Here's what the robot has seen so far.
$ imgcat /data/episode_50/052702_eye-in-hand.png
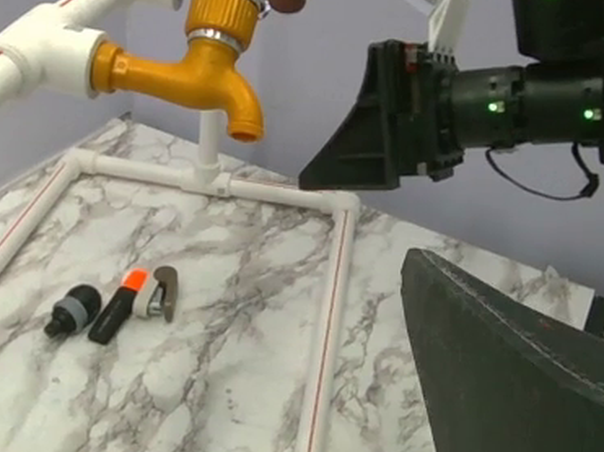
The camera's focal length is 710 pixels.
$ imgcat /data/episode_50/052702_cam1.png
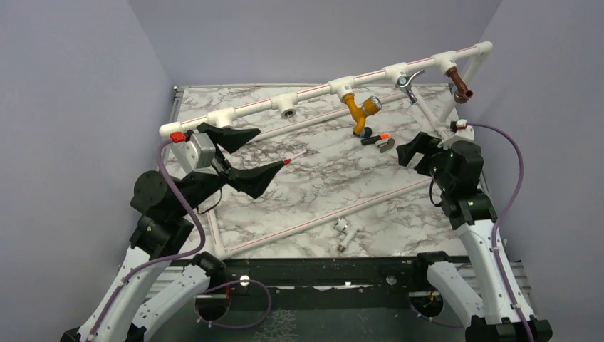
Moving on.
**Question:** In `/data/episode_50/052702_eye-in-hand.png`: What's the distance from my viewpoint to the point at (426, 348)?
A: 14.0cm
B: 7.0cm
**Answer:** A

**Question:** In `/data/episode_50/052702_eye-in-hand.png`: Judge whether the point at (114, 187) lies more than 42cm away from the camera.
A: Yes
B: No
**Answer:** A

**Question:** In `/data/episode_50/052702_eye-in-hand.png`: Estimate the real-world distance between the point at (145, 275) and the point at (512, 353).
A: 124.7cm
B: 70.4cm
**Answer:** B

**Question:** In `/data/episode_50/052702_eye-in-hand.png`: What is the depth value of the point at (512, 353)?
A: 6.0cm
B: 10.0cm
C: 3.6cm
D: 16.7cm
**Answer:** B

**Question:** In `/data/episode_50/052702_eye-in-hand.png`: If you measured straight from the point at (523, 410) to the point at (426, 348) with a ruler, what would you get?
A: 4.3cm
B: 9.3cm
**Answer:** A

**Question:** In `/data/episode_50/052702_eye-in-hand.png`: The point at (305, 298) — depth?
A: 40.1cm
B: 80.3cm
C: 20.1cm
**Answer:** B

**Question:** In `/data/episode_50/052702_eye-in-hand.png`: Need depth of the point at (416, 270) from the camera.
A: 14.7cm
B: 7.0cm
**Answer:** A

